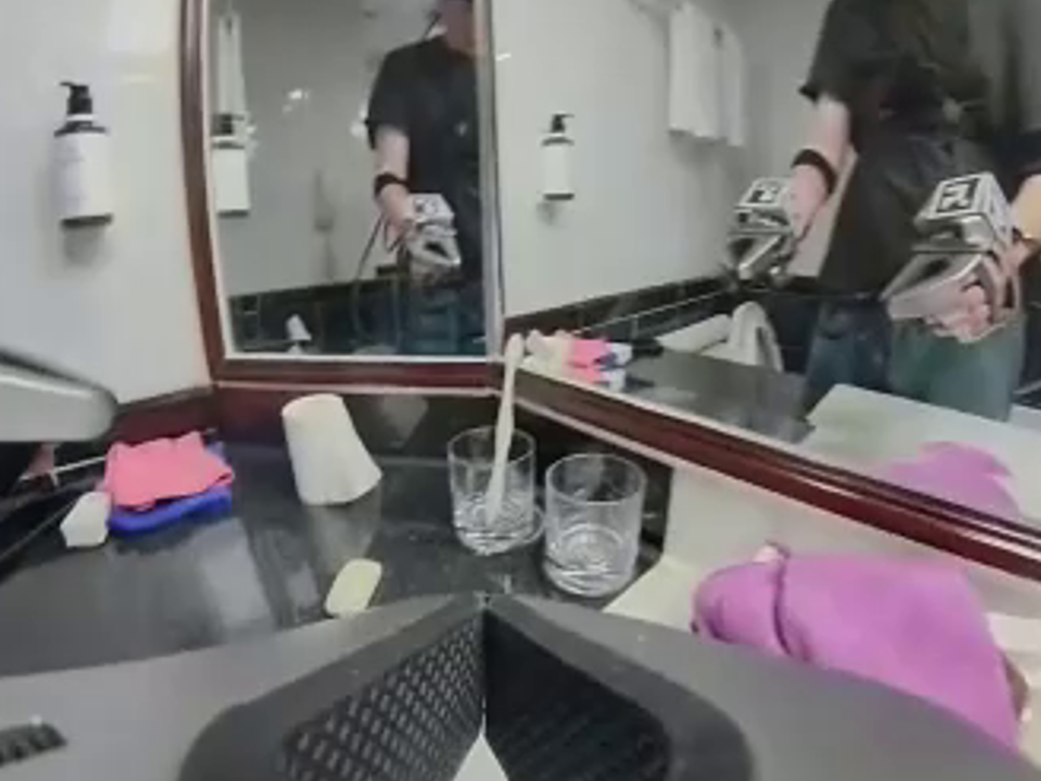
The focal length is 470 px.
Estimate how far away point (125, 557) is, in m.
0.386
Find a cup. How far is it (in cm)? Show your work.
Pixel: (588, 522)
Opposite edges: (548, 523), (640, 527)
Span in the image = √((640 − 548)² + (527 − 523)²) = 92 px
Physical span ≈ 7.1 cm
Depth = focal length × physical span / span in the image = 470 × 7.1 / 92 = 36.3 cm
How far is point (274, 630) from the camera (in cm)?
31.8
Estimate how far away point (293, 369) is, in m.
0.573
